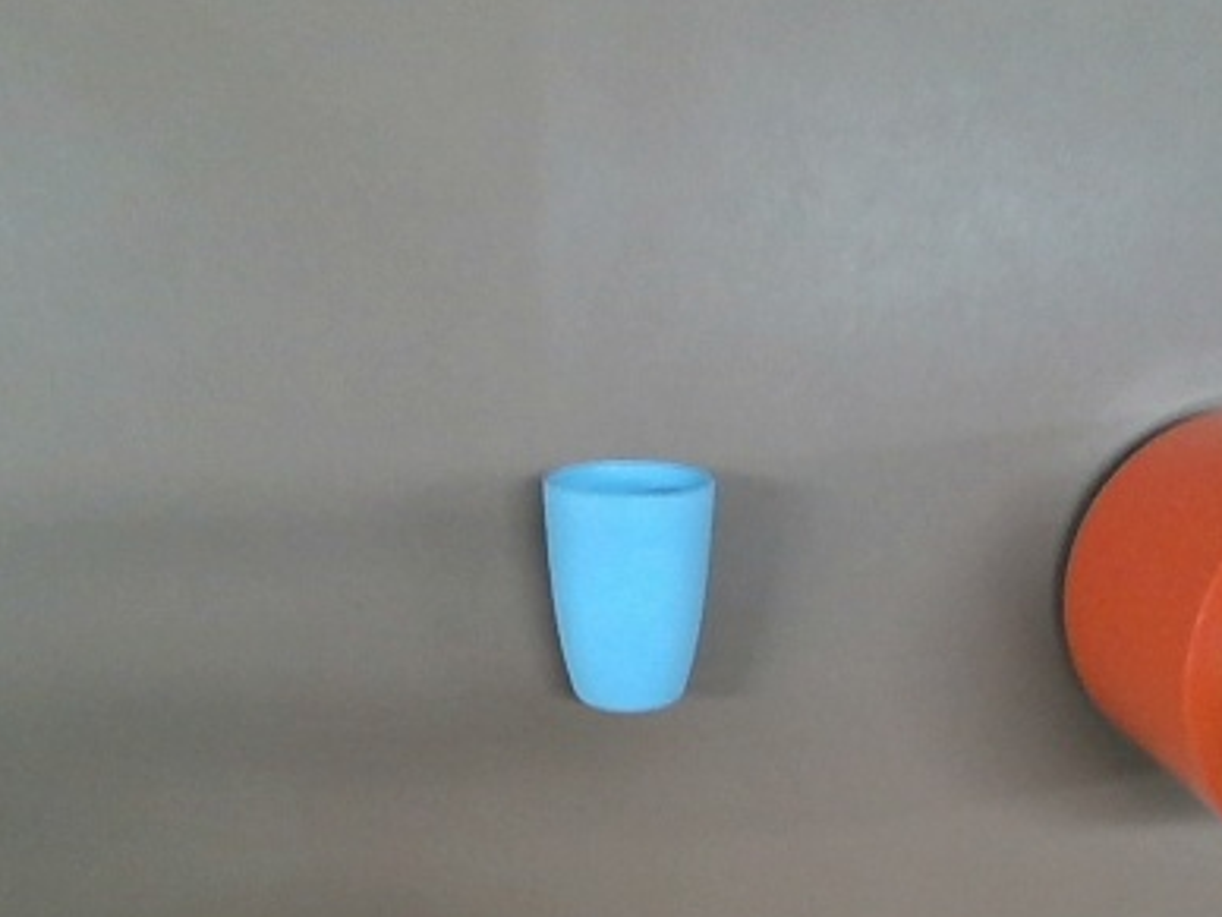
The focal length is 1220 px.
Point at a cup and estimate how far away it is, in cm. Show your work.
Position in the image: (628, 584)
Edges: (629, 461), (629, 713)
Size in the image = 713 - 461 = 252 px
True size ≈ 12.2 cm
Depth = focal length * true size / size in the image = 1220 * 12.2 / 252 = 59.1 cm
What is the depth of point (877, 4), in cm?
55.2
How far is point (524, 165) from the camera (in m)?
0.563
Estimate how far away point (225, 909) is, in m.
0.642
